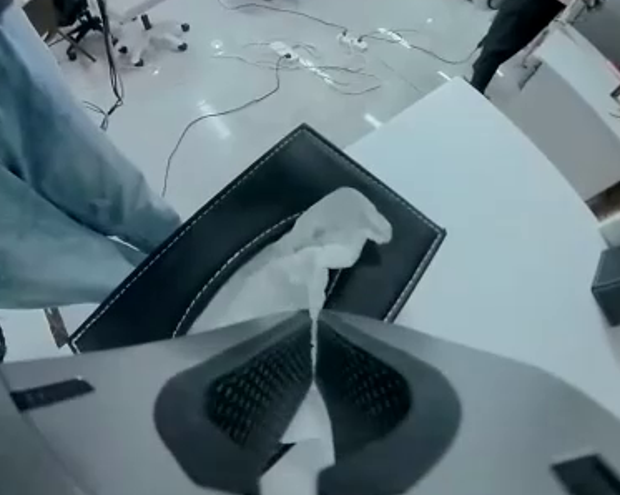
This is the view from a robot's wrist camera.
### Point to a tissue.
331,228

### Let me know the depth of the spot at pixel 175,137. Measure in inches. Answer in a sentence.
From where the picture was taken, the spot at pixel 175,137 is about 40.9 inches away.

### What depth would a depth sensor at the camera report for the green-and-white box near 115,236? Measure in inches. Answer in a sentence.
I don't see the green-and-white box anywhere in the frame.

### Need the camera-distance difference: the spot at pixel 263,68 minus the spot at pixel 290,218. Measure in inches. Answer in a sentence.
With the spot at pixel 290,218 set to zero depth, the spot at pixel 263,68 sits at 39.1 inches.

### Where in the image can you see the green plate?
I can't answer that: there isn't a green plate in the photo.

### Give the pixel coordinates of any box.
180,256

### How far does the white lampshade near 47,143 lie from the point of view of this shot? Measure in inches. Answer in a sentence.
There isn't a white lampshade in this view.

